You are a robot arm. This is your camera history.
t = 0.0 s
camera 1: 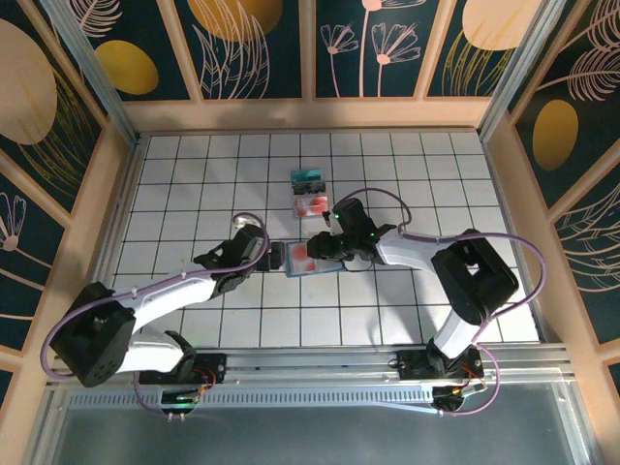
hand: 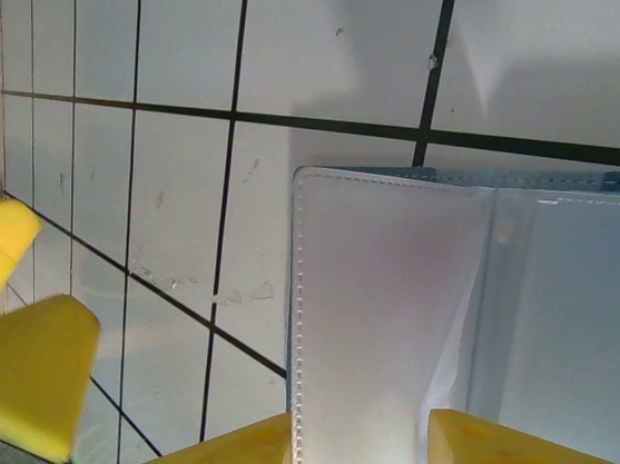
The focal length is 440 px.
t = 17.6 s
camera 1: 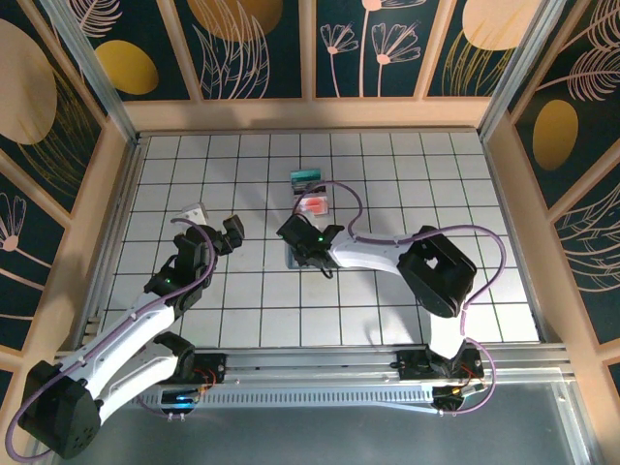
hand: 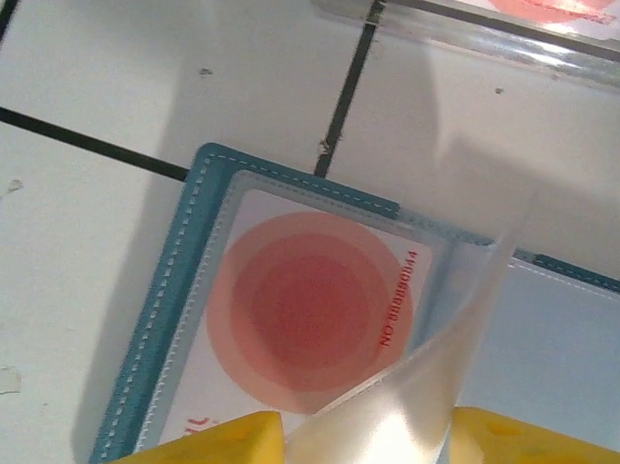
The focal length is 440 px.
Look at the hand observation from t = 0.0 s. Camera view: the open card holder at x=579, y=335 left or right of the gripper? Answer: right
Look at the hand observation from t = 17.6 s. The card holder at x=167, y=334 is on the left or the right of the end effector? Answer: left
